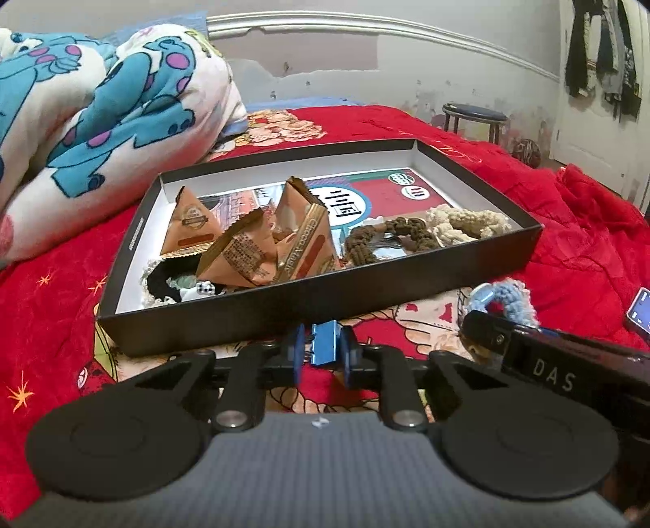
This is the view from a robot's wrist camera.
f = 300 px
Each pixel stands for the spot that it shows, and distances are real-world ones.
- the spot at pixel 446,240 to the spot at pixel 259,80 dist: 110.4 cm.
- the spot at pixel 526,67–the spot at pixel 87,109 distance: 252.3 cm.
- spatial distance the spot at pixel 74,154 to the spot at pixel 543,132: 300.6 cm.
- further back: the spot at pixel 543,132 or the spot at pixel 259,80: The spot at pixel 543,132.
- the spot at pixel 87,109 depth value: 26.8 cm.
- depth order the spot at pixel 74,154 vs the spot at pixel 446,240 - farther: The spot at pixel 74,154.
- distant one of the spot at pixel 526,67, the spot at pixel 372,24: The spot at pixel 526,67.
